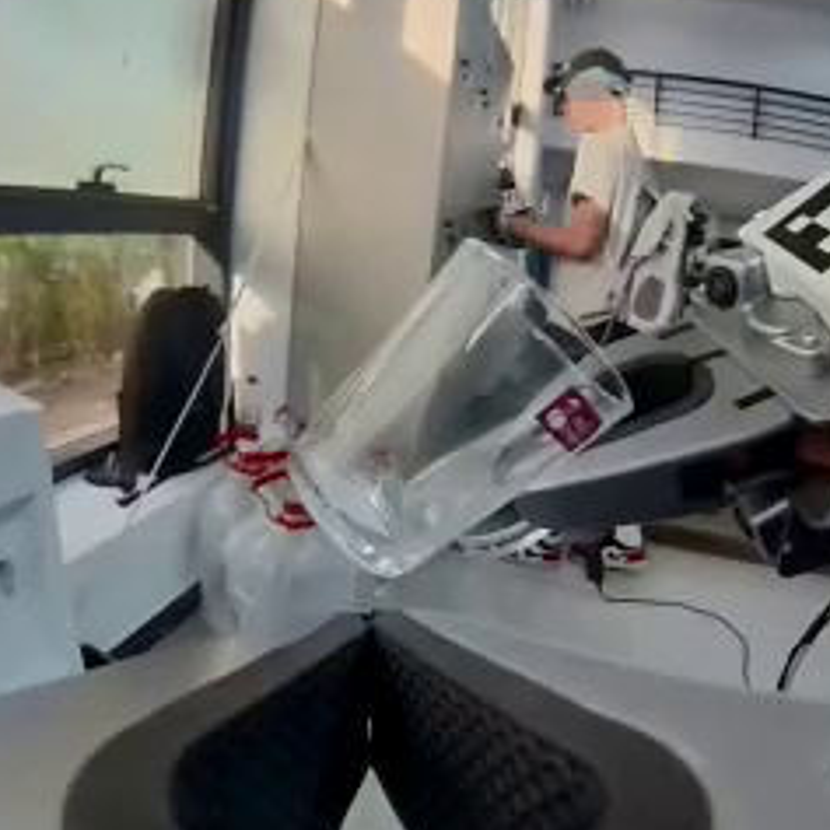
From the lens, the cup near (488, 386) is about 15.9 centimetres away.
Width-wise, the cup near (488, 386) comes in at 6.7 centimetres.
